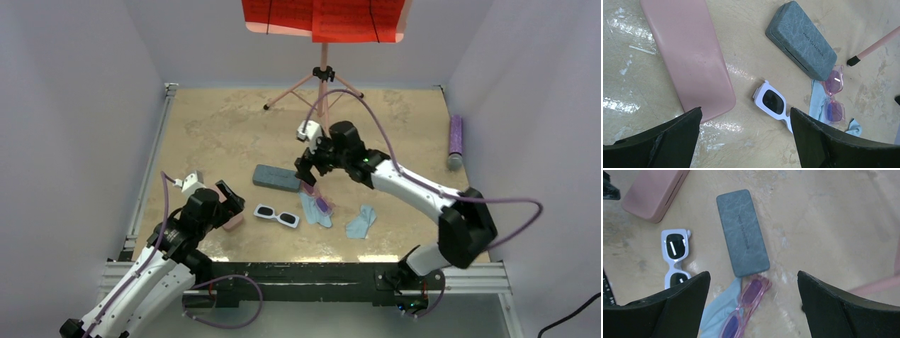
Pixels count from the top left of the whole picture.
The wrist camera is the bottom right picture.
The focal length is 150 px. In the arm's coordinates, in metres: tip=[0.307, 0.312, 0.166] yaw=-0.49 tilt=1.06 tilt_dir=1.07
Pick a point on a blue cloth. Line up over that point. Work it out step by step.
Blue cloth: pixel (718, 310)
Spot straight below the gripper: (752, 288)
Offset right in the picture ≈ -0.063 m
Offset up in the picture ≈ -0.039 m
Picture right, in the arm's axes = (cos(yaw), sin(yaw)) = (cos(-0.49), sin(-0.49)) = (0.882, -0.471)
Picture up, in the arm's axes = (-sin(yaw), cos(yaw)) = (0.471, 0.882)
Move = offset right × picture right + offset up × picture up = -0.063 × (0.882, -0.471) + (-0.039) × (0.471, 0.882) = (-0.074, -0.005) m
Goal = tip + move = (0.307, 0.312) + (-0.074, -0.005) = (0.233, 0.307) m
Distance to move = √((-0.074)² + (-0.005)²) = 0.074 m
Lined up to begin with (within 0.02 m)? 0.074 ≥ 0.02, so no
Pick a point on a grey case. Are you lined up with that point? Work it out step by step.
Grey case: pixel (743, 233)
Spot straight below the gripper: (752, 288)
Offset right in the picture ≈ -0.016 m
Offset up in the picture ≈ 0.097 m
Picture right, in the arm's axes = (cos(yaw), sin(yaw)) = (cos(-0.49), sin(-0.49)) = (0.882, -0.471)
Picture up, in the arm's axes = (-sin(yaw), cos(yaw)) = (0.471, 0.882)
Move = offset right × picture right + offset up × picture up = -0.016 × (0.882, -0.471) + 0.097 × (0.471, 0.882) = (0.032, 0.093) m
Goal = tip + move = (0.307, 0.312) + (0.032, 0.093) = (0.339, 0.405) m
Distance to move = √(0.032² + 0.093²) = 0.098 m
Lined up (within 0.02 m)? 0.098 ≥ 0.02, so no
